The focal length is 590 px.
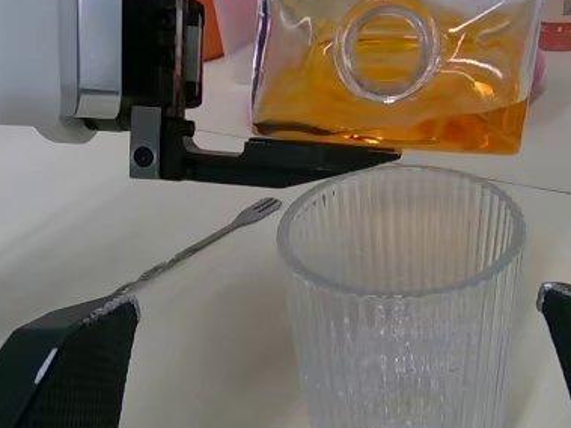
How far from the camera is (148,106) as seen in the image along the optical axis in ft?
0.620

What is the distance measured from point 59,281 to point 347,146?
0.211 metres

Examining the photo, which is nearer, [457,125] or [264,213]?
[457,125]

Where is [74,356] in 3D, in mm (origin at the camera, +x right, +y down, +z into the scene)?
(-27, 18, 73)

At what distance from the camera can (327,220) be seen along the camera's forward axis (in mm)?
189

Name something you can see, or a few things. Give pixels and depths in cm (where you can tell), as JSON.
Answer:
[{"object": "square bottle", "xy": [392, 64], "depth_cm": 18.6}, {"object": "glass", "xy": [403, 335]}]

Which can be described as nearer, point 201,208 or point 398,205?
point 398,205

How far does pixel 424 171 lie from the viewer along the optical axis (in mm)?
185

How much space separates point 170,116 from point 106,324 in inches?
4.71

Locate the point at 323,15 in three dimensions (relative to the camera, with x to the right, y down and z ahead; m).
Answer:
(0.011, -0.060, 0.186)

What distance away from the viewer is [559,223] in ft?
1.021

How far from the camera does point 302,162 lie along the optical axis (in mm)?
199

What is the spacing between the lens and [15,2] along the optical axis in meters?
0.161

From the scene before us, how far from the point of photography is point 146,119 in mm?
188

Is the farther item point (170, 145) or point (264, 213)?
point (264, 213)

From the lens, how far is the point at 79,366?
74 millimetres

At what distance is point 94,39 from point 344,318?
10.4cm

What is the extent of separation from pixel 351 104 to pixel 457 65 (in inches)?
1.33
